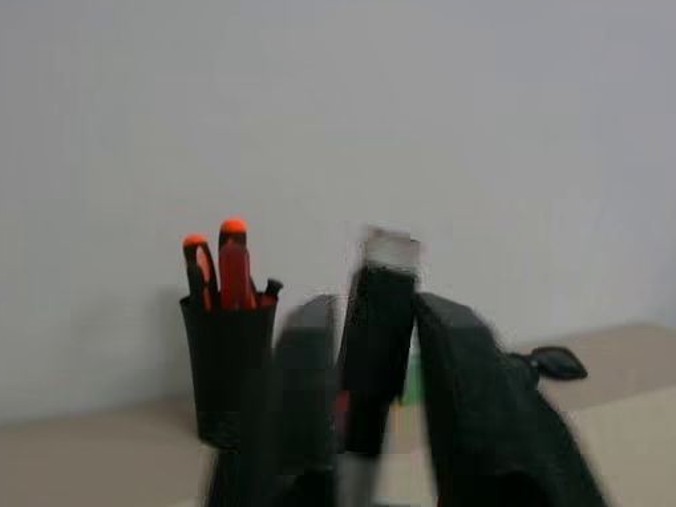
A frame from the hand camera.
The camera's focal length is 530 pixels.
distance the point at (243, 203) and the point at (668, 331)
In cm, please. Number only. 64.6
Q: distance between the point at (393, 262) and the point at (195, 286) in cm? Number only. 33.3
From the point at (126, 313), how far is the point at (639, 321) in cm? Number only. 76.7
How far from the camera would you say the point at (195, 286) is in cm? Number only. 40.8
Which lies at a shorter distance from the camera: the point at (243, 203) or the point at (639, 321)? point at (243, 203)
Camera-to-point at (126, 313) range in cm? Number only. 49.0
From the camera's point of view, which is nearer: the point at (380, 390) or the point at (668, 331)? point at (380, 390)
How far off is the point at (393, 262) from whoever took this picture in cm? Number only. 10.0
